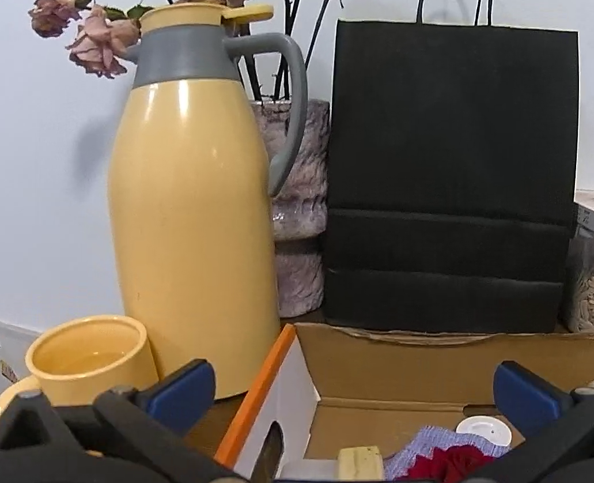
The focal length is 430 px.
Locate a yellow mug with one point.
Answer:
[88,361]

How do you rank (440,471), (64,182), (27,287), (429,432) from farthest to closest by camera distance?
(27,287) → (64,182) → (429,432) → (440,471)

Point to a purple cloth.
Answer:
[434, 441]

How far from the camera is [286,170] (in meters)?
0.320

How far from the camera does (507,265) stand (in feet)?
1.322

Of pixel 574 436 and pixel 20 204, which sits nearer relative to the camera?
pixel 574 436

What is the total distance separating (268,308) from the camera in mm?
361

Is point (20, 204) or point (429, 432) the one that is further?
point (20, 204)

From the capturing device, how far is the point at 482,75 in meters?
0.373

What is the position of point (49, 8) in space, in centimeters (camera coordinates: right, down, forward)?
(-30.3, -27.6, 39.1)

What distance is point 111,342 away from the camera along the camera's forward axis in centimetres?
30.9

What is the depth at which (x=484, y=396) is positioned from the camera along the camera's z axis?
11.55 inches

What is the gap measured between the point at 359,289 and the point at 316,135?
0.170m

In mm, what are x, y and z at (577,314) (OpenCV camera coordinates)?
(306, 79, 393)

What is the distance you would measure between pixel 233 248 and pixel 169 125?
104 mm

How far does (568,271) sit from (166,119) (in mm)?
422

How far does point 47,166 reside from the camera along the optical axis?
675 mm

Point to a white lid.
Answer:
(481,428)

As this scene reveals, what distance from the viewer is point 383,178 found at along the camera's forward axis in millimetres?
426

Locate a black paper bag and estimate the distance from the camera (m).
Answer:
[450,176], 0.405 m

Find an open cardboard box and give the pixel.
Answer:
[390,355]

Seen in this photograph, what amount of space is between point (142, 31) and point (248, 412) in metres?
0.293

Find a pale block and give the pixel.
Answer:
(361, 463)
